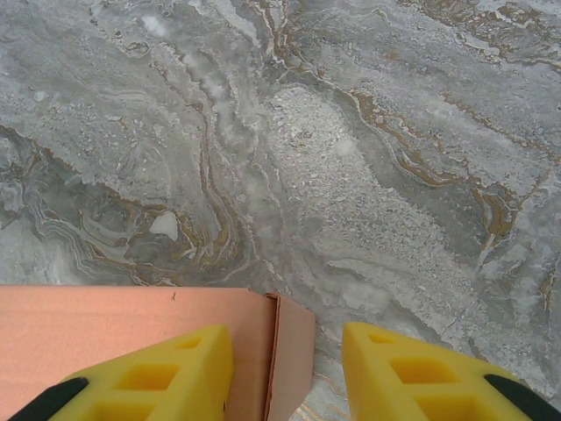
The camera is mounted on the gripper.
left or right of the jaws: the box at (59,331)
left

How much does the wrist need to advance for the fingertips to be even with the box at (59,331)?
1.0 cm

